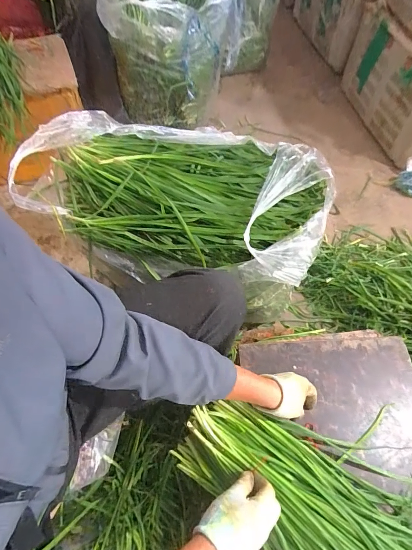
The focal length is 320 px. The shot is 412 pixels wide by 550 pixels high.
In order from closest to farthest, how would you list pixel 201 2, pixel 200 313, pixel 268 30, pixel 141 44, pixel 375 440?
pixel 200 313
pixel 375 440
pixel 141 44
pixel 201 2
pixel 268 30

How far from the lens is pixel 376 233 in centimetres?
123.3

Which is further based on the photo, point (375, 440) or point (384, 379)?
point (384, 379)

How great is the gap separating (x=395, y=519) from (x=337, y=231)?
0.96 m

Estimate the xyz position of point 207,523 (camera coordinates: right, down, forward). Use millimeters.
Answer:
(1, 325, 396)

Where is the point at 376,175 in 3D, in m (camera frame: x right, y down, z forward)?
(0.731, -0.419, 1.410)

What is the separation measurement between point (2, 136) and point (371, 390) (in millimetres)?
1142

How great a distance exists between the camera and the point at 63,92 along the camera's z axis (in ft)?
3.30

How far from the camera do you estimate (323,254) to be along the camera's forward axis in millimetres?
1171

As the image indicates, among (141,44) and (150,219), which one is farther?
(141,44)

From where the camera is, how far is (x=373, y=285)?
0.98 m

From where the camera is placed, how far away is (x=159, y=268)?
700 mm

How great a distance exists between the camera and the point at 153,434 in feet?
2.51

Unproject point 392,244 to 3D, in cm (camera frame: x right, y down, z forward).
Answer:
(70.2, -10.9, 121.2)

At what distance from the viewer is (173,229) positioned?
661 millimetres

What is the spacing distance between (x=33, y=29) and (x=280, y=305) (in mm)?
1331

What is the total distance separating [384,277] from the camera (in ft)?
3.17

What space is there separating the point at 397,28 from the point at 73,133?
4.309 feet

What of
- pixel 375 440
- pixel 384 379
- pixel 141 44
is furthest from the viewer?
pixel 141 44

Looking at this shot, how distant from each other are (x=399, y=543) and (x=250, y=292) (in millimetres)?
484

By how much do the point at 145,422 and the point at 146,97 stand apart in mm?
1082

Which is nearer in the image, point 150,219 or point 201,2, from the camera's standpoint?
point 150,219

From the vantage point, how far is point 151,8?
964mm
